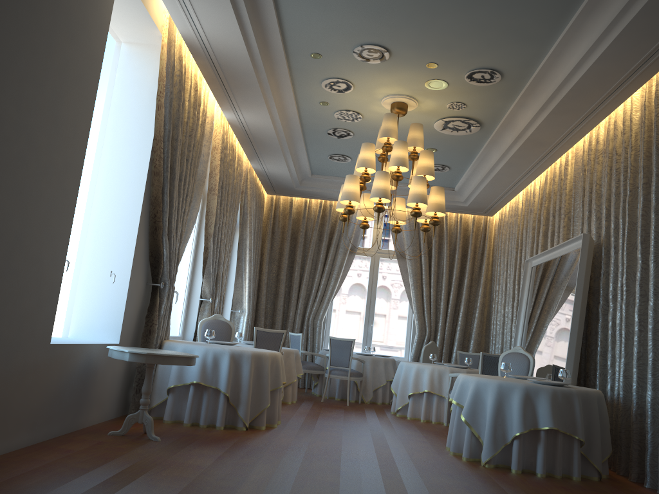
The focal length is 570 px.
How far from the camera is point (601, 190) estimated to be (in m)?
7.22

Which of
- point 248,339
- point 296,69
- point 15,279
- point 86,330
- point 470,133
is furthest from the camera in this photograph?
point 248,339

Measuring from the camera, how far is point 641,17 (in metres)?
4.92

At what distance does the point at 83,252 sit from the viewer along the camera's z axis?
6000 millimetres

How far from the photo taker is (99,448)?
14.7ft

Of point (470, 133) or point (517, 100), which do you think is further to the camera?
point (470, 133)

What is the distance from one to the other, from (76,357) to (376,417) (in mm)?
4726

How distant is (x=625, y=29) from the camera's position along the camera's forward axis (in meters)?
5.12

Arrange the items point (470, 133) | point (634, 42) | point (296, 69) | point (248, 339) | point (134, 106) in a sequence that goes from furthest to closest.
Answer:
point (248, 339)
point (470, 133)
point (296, 69)
point (134, 106)
point (634, 42)

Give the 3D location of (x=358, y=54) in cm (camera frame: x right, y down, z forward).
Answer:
(33, -221, 658)

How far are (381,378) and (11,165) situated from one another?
310 inches

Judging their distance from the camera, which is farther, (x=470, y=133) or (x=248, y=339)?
(x=248, y=339)

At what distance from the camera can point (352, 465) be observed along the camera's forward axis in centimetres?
491

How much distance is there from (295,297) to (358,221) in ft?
7.18

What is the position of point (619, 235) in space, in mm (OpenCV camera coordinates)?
(3288, -135, 6473)

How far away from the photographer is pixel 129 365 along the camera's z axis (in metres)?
6.18

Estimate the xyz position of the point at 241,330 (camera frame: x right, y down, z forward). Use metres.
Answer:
(-1.72, 1.62, 11.10)

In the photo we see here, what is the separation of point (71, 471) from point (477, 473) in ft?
11.1

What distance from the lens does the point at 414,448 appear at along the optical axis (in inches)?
241

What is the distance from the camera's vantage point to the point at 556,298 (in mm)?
7536

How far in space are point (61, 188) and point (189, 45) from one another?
264cm

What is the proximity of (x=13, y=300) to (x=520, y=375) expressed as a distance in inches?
226

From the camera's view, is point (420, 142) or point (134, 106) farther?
point (420, 142)
